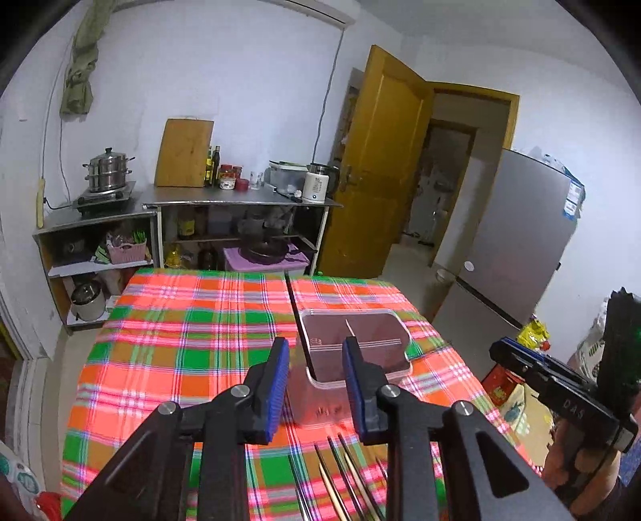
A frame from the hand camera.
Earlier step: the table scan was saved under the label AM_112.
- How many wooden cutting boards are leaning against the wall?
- Just one
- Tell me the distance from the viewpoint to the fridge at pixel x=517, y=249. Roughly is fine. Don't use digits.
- Three feet.
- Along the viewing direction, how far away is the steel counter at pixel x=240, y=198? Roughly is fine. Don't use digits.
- Four feet.
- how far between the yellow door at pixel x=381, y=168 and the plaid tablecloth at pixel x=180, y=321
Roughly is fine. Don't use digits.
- Six feet.
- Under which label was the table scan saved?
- The table scan was saved under the label AM_112.
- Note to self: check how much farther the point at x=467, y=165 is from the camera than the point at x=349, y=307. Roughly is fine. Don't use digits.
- Six feet.
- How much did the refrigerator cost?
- The photo can't tell us what the refrigerator cost.
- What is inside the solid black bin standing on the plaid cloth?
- The bin is pink, not black
